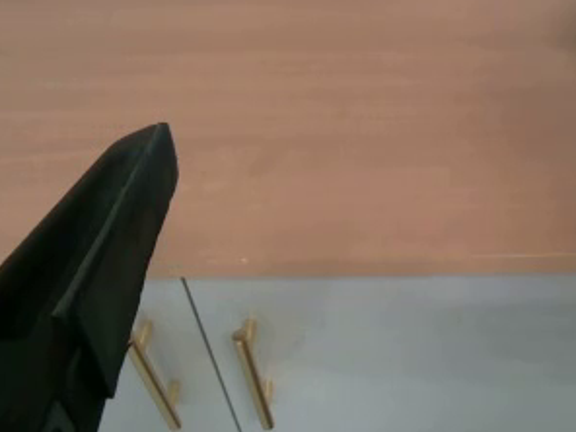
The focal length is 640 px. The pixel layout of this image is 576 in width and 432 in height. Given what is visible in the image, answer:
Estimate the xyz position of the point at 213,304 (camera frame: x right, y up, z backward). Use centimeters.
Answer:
(-4.8, -5.9, -44.0)

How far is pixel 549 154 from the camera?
44.9cm

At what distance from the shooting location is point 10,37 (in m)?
0.628

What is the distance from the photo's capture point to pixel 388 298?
42.6 cm

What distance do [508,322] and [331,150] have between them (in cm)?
18.3

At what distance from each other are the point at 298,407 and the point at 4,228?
295 mm

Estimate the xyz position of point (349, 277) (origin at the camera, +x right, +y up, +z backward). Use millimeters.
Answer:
(40, -38, -401)

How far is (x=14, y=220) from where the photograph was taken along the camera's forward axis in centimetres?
45.9

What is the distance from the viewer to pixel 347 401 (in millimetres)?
579

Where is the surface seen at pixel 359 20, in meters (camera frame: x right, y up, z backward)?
(0.070, 0.192, -0.601)

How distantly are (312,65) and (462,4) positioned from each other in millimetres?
180

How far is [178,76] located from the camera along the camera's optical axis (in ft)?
1.832

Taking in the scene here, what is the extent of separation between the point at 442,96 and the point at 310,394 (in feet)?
0.922

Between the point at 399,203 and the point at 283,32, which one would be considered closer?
the point at 399,203

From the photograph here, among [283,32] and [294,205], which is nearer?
[294,205]

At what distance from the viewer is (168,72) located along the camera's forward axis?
0.564m

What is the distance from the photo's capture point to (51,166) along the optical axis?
49.4 centimetres

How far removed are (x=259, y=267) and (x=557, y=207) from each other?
8.09 inches

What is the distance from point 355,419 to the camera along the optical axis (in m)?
0.613

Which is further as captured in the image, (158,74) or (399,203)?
(158,74)

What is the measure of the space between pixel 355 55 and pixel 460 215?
0.689 feet
